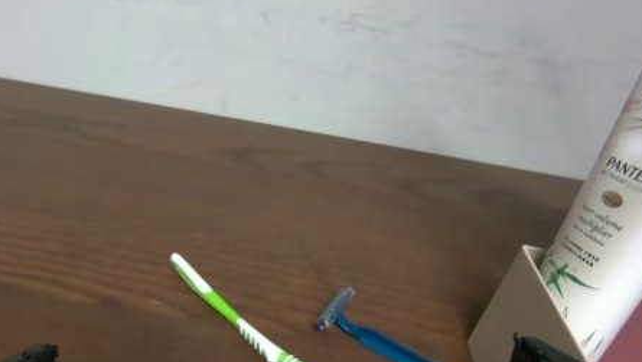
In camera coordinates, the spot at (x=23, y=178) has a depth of 404 millimetres.
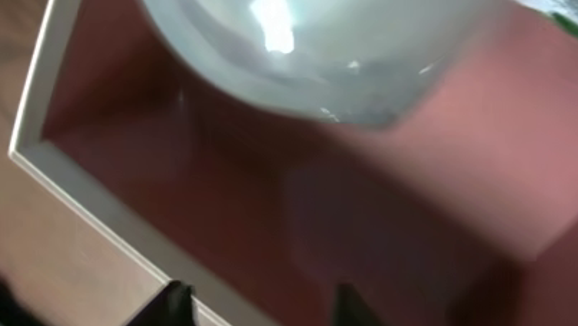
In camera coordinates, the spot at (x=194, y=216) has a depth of 178 millimetres.
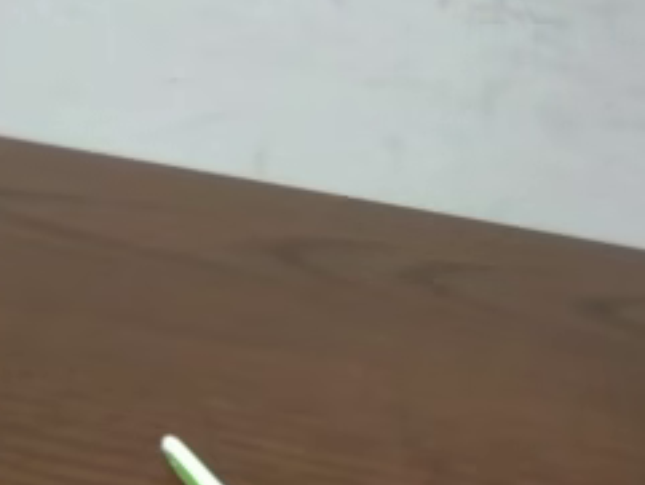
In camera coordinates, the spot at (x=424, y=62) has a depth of 583 millimetres.
